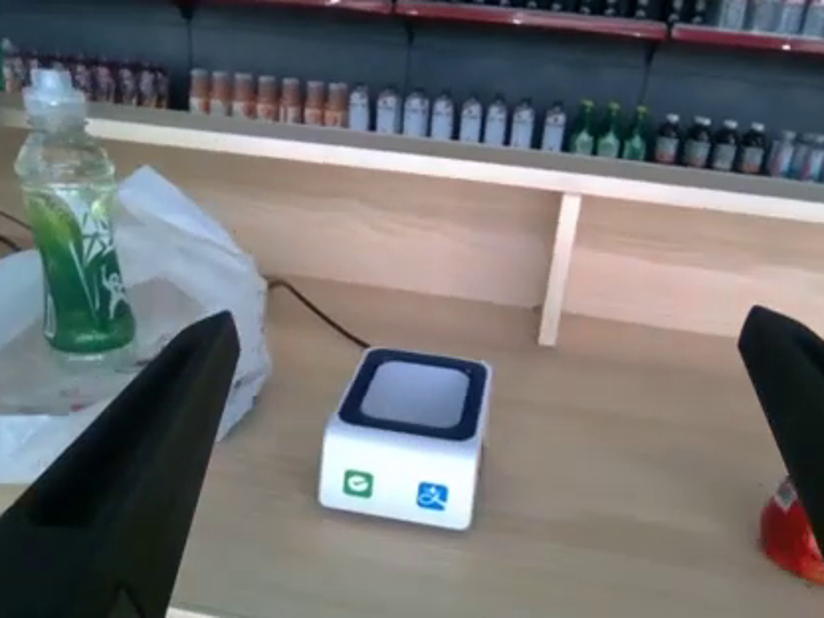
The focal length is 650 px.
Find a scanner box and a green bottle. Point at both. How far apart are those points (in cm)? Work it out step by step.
Scanner box: at (405, 438), depth ≈ 34.8 cm
Green bottle: at (74, 248), depth ≈ 45.8 cm
Gap across the image ≈ 27.2 cm
Depth gap = 45.8 - 34.8 = 11.0 cm
Total distance = √(gap across the image² + depth gap²) = √(27.2² + 11.0²) = 29.3 cm
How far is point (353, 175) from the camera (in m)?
0.68
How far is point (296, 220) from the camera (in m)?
0.71
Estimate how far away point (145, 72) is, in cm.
198.0
